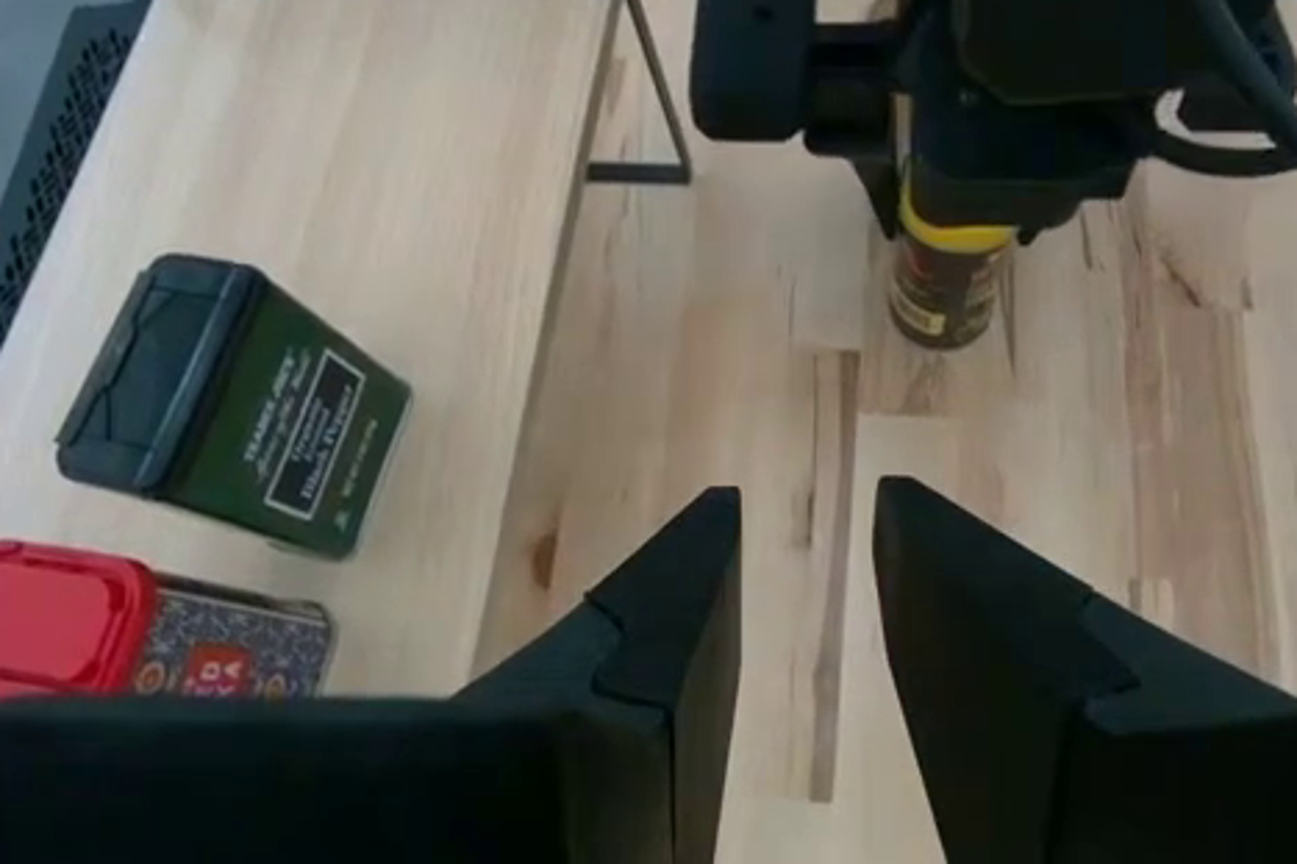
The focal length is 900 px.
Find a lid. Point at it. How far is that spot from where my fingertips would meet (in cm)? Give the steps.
Where the fingertips would meet: at (812, 530), depth ≈ 11.0 cm
Lid: at (176, 326), depth ≈ 20.7 cm
Forward = object depth - fingertip depth = 20.7 - 11.0 = 9.7 cm
Right of the fingertips ≈ -13.8 cm
Down from the fingertips ≈ -3.0 cm
Distance = sqrt(forward^2 + right^2 + down^2) = sqrt(9.7^2 + (-13.8)^2 + (-3.0)^2) = 17.1 cm
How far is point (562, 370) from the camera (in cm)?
44.4
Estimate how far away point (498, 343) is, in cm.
28.7
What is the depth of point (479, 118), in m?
0.321
